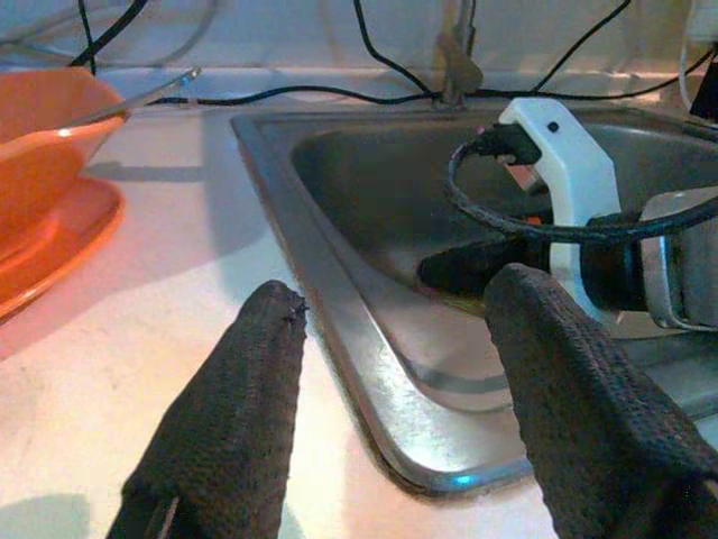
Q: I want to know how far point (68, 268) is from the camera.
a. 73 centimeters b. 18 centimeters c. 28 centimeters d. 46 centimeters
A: b
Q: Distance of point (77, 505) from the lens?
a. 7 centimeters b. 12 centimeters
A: b
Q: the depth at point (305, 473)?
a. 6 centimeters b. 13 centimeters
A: b
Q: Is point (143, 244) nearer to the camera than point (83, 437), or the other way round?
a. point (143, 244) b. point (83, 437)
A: b
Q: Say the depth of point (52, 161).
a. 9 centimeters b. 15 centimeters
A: b
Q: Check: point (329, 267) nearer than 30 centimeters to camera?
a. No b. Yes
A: b
